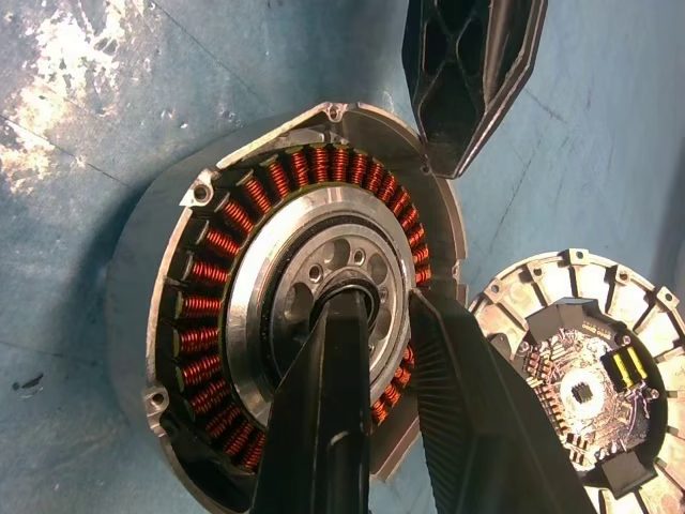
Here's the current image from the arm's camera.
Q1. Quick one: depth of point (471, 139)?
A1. About 98 mm

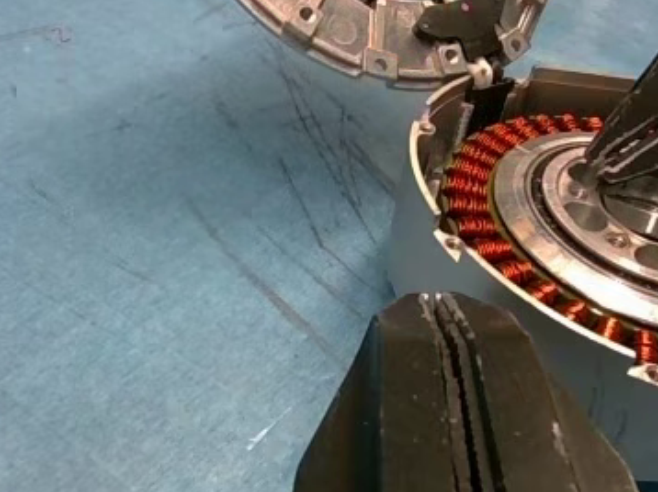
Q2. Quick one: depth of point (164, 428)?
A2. About 108 mm

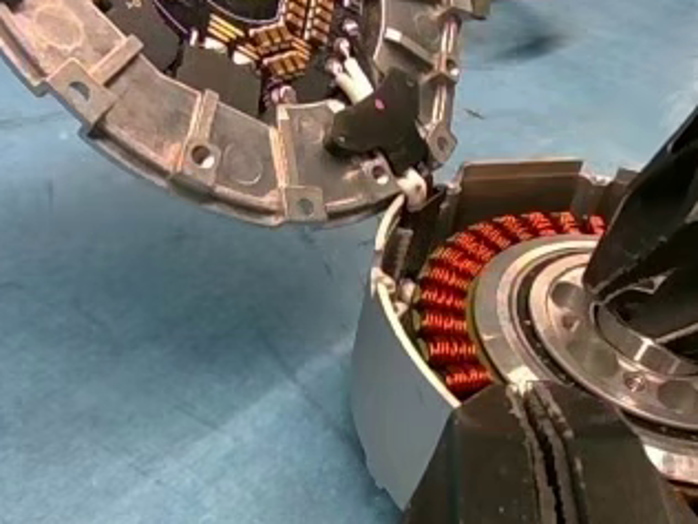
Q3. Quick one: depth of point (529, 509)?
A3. About 68 mm

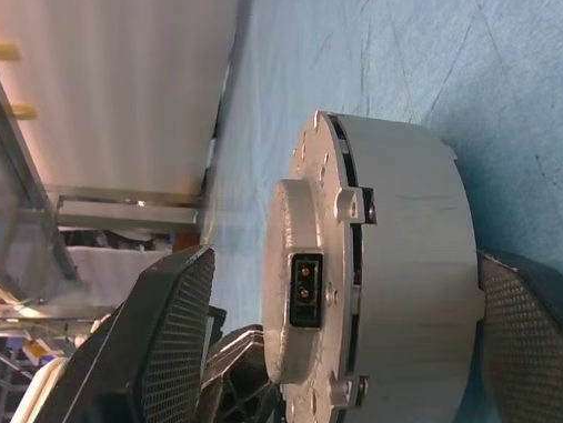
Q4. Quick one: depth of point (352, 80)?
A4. About 209 mm

